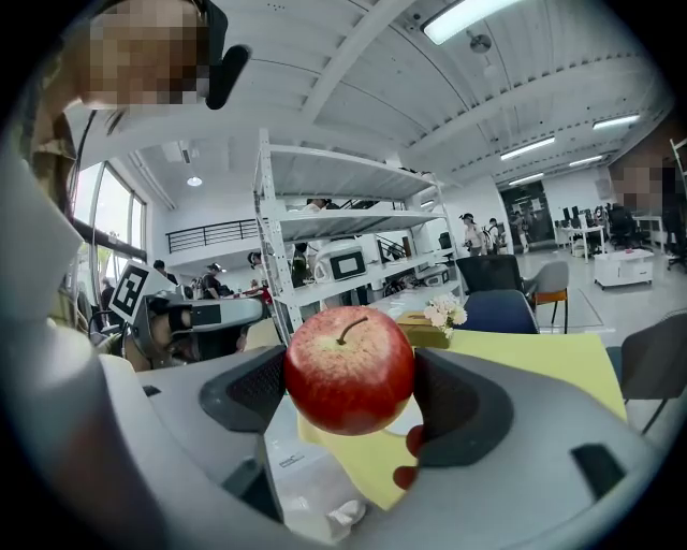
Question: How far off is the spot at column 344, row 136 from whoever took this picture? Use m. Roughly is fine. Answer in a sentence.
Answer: The camera is 1.7 meters from the spot at column 344, row 136.

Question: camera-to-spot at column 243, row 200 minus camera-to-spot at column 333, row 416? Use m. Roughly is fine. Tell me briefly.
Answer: 5.6 meters behind.

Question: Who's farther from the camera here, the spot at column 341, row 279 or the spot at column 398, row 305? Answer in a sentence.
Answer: It would be the spot at column 398, row 305.

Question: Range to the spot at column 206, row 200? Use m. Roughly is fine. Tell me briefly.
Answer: Close to 4.8 meters.

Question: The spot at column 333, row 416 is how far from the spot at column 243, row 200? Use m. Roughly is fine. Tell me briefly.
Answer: Around 7.6 meters.

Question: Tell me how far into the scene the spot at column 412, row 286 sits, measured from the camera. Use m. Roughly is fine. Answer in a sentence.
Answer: The spot at column 412, row 286 sits about 2.1 meters away.

